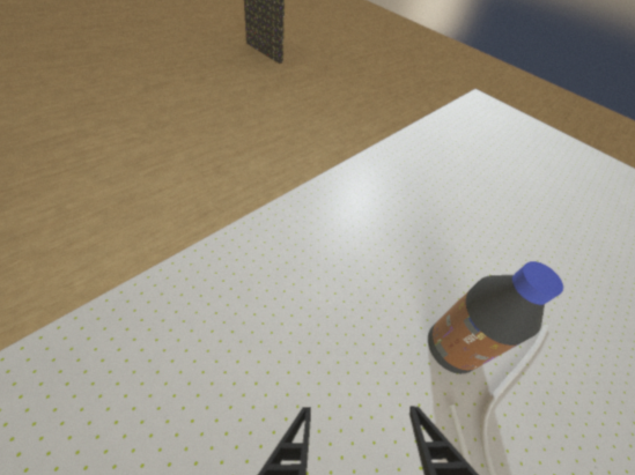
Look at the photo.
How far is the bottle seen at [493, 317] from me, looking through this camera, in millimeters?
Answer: 230 millimeters
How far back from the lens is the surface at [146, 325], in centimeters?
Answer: 30.5 centimeters
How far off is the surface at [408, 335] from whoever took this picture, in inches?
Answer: 12.8 inches
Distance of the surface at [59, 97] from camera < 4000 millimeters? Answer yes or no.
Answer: yes
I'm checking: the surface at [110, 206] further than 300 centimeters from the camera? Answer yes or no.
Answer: no
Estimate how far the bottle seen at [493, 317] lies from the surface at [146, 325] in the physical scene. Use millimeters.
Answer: 315 millimeters
